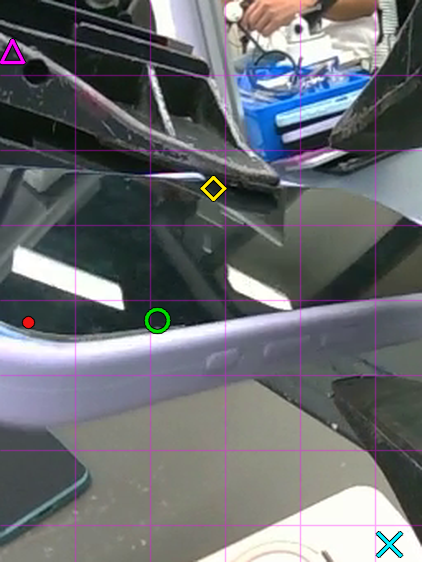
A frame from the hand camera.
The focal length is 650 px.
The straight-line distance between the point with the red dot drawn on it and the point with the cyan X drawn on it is 27.0 cm.
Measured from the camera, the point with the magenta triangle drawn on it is 19.8 cm away.
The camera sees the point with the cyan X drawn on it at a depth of 30.8 cm.
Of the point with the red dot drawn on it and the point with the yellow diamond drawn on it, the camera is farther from the point with the yellow diamond drawn on it.
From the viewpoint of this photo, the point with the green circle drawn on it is 10.3 cm away.
